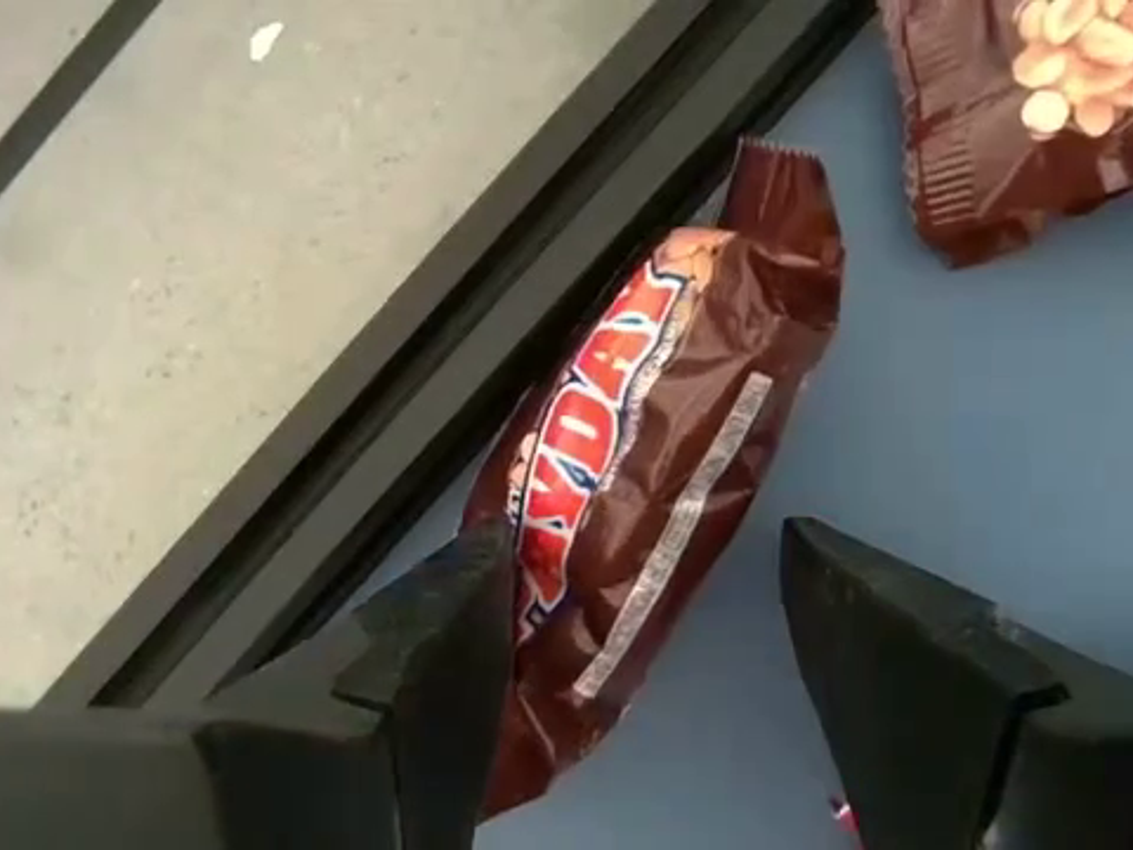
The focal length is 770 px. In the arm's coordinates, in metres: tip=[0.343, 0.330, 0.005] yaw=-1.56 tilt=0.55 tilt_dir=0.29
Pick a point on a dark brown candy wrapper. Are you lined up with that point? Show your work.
Dark brown candy wrapper: at (659, 449)
Going straight down, the gripper lands at: (652, 565)
Offset right in the image ≈ 0.002 m
Offset up in the image ≈ 0.013 m
Image right, in the arm's axes = (cos(yaw), sin(yaw)) = (cos(-1.56), sin(-1.56)) = (0.011, -1.000)
Image up, in the arm's axes = (-sin(yaw), cos(yaw)) = (1.000, 0.011)
Move = offset right × image right + offset up × image up = 0.002 × (0.011, -1.000) + 0.013 × (1.000, 0.011) = (0.013, -0.002) m
Goal = tip + move = (0.343, 0.330) + (0.013, -0.002) = (0.356, 0.328) m
Length of the move = √(0.013² + (-0.002)²) = 0.013 m
Lined up (within 0.02 m)? 0.013 < 0.02, so yes
